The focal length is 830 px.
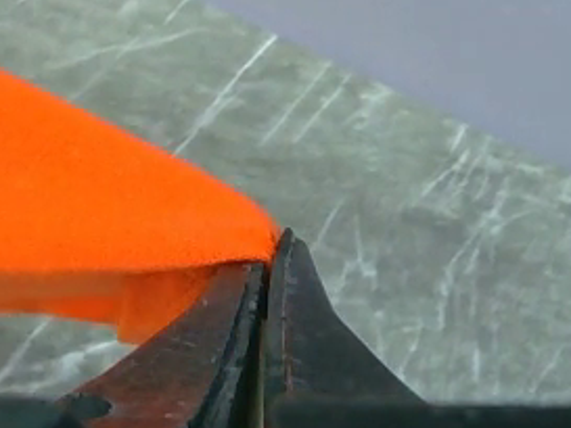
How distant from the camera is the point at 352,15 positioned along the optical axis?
558 millimetres

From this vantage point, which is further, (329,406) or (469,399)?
(469,399)

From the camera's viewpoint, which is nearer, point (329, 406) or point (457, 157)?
point (329, 406)

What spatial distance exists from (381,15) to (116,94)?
0.188 m

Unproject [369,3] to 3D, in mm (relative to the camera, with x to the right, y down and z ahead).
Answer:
(56, -141, 541)

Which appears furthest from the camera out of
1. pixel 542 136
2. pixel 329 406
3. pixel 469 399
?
pixel 542 136

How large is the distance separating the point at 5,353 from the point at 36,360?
0.018 m

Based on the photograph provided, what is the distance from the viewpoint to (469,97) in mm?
602

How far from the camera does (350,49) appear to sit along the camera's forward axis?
0.595 metres

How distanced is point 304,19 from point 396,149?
117 millimetres

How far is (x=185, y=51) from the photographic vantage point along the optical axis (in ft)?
1.895

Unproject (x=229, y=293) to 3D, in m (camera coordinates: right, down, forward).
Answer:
(-0.008, 0.011, 0.115)

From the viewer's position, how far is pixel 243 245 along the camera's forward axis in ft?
0.448

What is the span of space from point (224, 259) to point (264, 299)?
1.8 cm

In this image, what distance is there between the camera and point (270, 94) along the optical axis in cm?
58.8

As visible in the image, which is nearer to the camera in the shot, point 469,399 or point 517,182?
point 469,399

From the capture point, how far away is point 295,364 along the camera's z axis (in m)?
0.090

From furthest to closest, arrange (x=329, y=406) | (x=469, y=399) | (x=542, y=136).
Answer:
(x=542, y=136)
(x=469, y=399)
(x=329, y=406)

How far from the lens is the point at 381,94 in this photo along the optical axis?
615mm

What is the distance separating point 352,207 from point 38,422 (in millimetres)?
551

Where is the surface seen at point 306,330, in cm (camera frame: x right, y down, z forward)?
(0.3, 1.4, 10.0)

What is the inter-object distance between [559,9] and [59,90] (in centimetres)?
32.4

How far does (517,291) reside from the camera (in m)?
0.603
